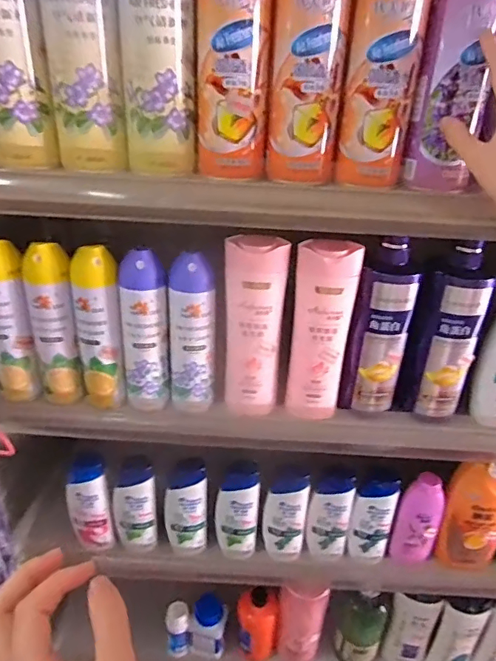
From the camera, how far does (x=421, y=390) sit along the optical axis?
571 millimetres

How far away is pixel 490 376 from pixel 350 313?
192mm

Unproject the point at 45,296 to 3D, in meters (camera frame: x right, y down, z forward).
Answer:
(-0.221, -0.038, 0.526)

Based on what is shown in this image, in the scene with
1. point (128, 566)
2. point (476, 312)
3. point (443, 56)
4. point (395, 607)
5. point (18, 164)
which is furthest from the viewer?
point (395, 607)

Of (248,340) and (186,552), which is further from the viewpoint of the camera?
(186,552)

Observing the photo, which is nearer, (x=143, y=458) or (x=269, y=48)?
(x=269, y=48)

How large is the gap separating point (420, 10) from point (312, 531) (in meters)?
0.642

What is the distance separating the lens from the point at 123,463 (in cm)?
66.2

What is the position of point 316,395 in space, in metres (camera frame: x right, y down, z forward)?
(0.081, 0.078, 0.569)

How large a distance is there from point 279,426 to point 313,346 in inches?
5.24

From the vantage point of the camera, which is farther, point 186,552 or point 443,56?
point 186,552

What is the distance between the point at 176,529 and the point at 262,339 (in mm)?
347

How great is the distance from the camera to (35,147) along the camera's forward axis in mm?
442

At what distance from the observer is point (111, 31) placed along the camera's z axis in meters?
0.404

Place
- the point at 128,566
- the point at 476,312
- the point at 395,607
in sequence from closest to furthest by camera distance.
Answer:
1. the point at 476,312
2. the point at 128,566
3. the point at 395,607

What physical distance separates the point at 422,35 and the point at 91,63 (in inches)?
11.12

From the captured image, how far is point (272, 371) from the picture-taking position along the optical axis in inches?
21.83

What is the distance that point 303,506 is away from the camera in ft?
2.233

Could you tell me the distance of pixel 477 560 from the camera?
2.281 feet

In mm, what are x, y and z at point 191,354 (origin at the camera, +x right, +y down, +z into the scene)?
(-65, 27, 546)

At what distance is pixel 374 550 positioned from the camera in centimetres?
71.7

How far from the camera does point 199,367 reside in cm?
55.4

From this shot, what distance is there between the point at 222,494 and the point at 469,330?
0.398 m
